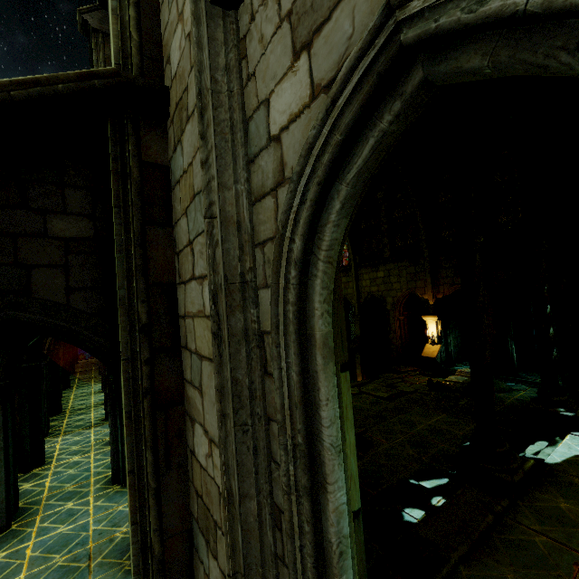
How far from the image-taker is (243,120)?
95.5 inches

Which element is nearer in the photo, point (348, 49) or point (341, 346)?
point (348, 49)

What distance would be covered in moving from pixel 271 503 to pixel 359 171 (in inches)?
99.0

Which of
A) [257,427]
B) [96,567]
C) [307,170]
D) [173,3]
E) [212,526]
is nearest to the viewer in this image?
[307,170]

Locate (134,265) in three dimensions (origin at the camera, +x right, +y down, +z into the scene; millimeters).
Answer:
(-1650, -255, 3078)

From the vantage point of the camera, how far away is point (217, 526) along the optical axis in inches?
97.0

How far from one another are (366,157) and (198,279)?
1.74m

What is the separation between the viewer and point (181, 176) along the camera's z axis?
117 inches

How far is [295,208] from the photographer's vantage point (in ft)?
6.21

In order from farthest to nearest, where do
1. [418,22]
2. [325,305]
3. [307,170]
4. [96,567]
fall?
1. [96,567]
2. [325,305]
3. [307,170]
4. [418,22]

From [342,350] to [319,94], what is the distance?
7.92 feet

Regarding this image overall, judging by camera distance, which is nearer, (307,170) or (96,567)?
(307,170)

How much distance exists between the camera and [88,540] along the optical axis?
5941 mm

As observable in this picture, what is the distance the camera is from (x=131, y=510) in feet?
9.77

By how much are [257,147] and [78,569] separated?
25.5ft

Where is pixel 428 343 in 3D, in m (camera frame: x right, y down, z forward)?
(8.36, 3.24, 17.42)

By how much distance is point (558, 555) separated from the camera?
4281 mm

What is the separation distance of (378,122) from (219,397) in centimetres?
217

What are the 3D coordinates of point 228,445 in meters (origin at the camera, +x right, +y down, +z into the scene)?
(-0.49, 1.25, 2.32)

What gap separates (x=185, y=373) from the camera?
10.3ft

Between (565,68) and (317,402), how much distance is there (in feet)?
6.53

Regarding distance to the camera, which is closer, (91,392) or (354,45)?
(354,45)

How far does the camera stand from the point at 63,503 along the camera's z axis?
721 centimetres
